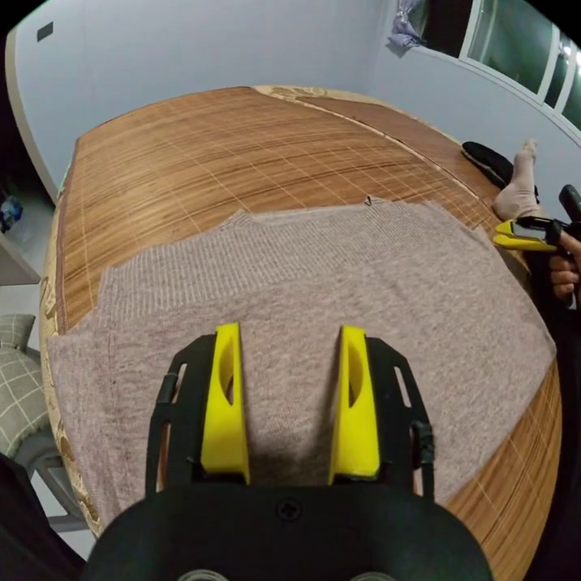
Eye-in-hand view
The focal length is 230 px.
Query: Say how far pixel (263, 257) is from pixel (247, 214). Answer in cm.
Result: around 8.2 centimeters
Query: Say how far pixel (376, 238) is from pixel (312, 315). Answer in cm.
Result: around 15.0 centimeters
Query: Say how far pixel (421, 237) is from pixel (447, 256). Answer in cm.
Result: around 4.5 centimeters
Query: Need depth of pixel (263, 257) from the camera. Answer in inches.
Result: around 9.1 inches
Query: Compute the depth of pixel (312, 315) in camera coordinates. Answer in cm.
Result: around 19.4 centimeters
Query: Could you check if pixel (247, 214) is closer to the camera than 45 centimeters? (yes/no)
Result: yes
